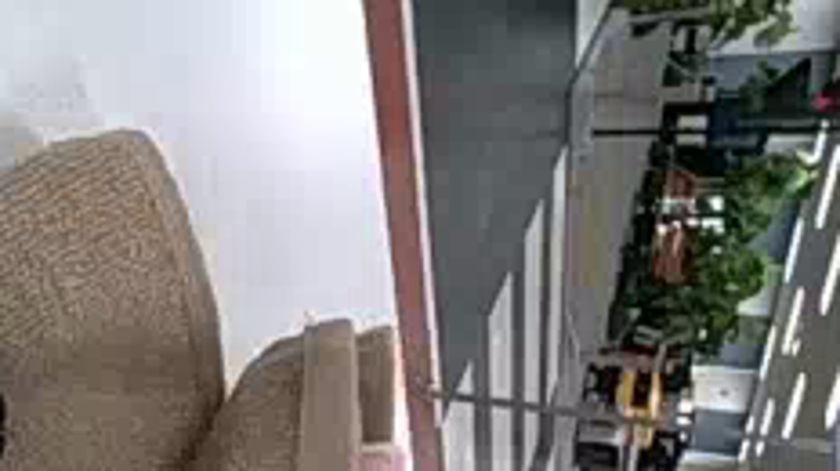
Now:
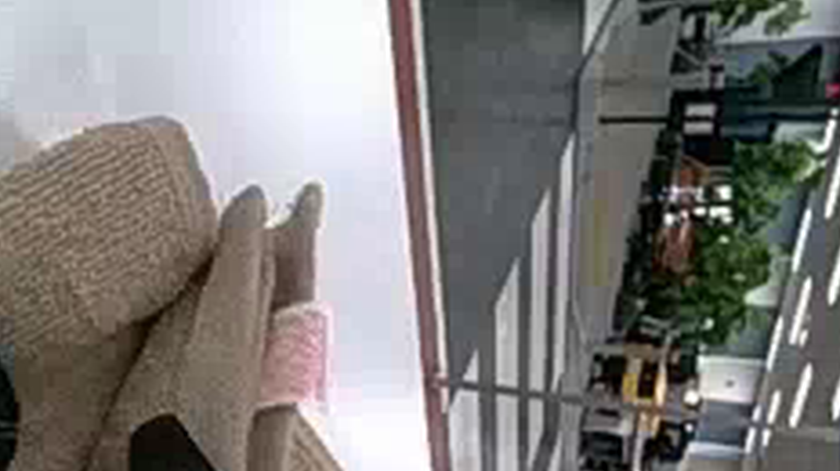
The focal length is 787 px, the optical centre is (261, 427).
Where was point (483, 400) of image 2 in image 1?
[477, 412]
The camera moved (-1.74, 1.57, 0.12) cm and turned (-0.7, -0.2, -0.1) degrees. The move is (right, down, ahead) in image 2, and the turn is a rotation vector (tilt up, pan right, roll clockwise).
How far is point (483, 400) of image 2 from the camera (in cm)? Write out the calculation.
Match in image 1: (477, 412)
Lens distortion: small
Corrected for the turn = (477, 412) rotated by (0.7, 0.2, 0.1) degrees = (480, 403)
Parallax in x = 480 - 483 = -3 px, too small to triangulate
Depth ≈ 394.2 cm
